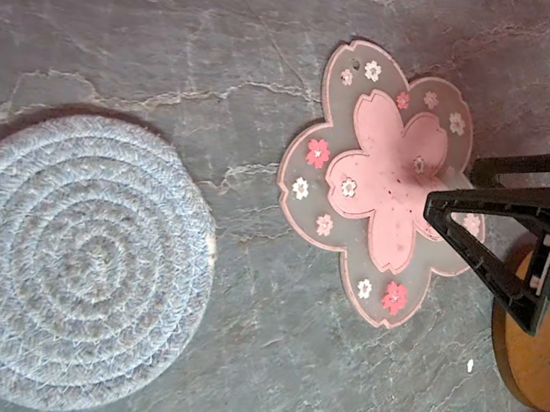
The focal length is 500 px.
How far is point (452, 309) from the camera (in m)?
0.320
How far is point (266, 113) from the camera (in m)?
0.260
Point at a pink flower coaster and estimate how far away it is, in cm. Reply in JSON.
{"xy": [387, 149], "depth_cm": 30.2}
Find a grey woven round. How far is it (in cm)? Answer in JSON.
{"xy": [74, 232], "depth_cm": 20.0}
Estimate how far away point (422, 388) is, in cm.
29.9
